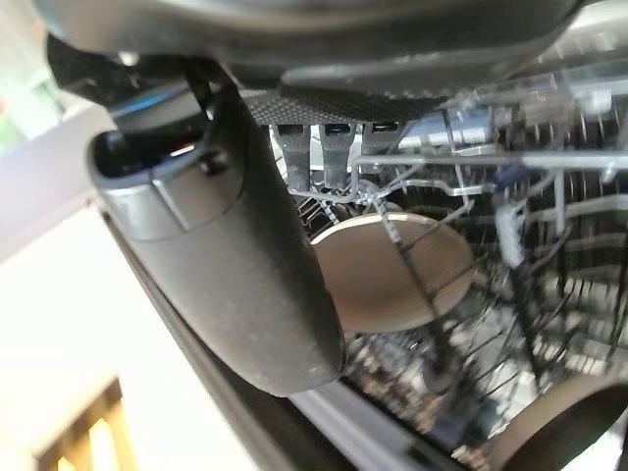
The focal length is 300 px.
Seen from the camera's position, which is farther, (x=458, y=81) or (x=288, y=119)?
(x=288, y=119)

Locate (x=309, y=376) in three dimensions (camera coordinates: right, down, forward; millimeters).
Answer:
(-1, 40, 90)

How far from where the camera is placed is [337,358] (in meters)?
0.095

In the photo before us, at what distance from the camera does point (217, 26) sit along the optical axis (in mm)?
41

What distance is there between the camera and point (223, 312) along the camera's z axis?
0.069 meters

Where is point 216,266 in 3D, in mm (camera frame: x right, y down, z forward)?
(-20, 4, 61)

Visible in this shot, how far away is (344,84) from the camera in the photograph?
57mm

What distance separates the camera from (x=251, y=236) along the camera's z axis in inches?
2.37

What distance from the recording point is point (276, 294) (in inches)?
2.73

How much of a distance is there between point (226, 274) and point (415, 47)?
53 mm

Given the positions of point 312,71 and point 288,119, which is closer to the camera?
point 312,71

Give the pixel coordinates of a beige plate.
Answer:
(392, 271)

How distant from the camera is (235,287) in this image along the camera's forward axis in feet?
0.212

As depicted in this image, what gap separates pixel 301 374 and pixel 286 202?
5.2cm

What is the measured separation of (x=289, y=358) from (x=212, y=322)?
0.024m

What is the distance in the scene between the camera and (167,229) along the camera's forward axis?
5.6cm
